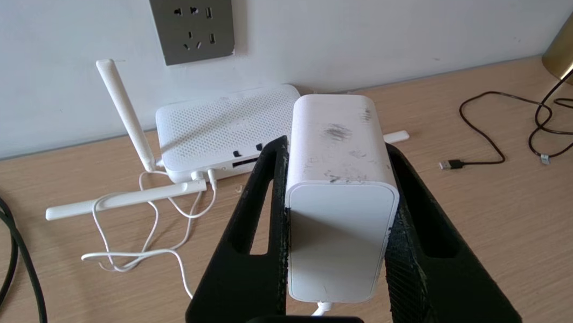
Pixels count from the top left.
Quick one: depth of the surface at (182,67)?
That's 0.438 m.
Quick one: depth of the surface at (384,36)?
That's 0.504 m.
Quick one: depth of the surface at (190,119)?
That's 0.461 m.
